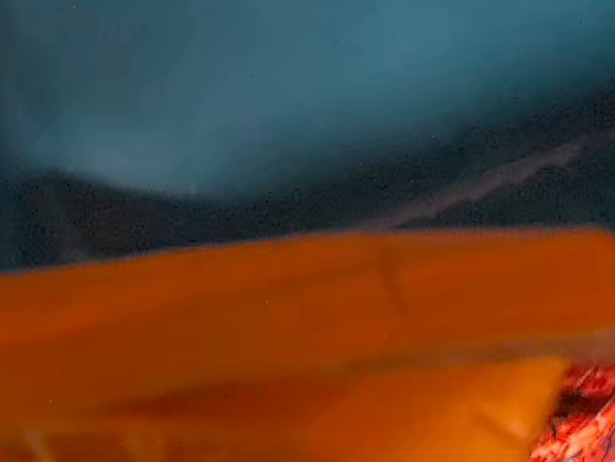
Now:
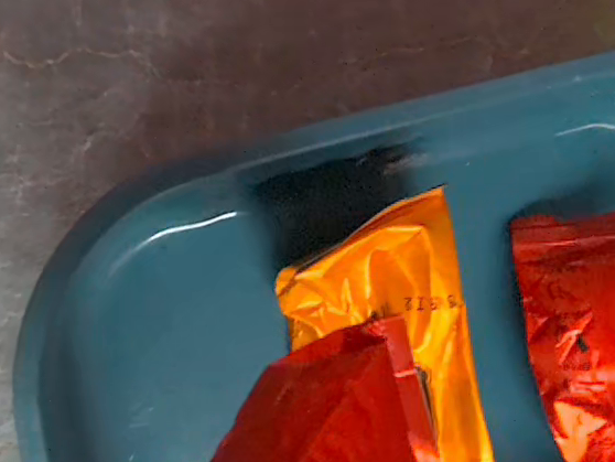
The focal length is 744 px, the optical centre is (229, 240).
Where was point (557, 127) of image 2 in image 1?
out of view
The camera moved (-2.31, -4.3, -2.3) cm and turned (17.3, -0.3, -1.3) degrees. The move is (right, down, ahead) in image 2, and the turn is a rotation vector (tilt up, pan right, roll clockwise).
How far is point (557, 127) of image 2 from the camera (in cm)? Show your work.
Match in image 1: out of view, so can't triangulate
Depth ≈ 25.1 cm
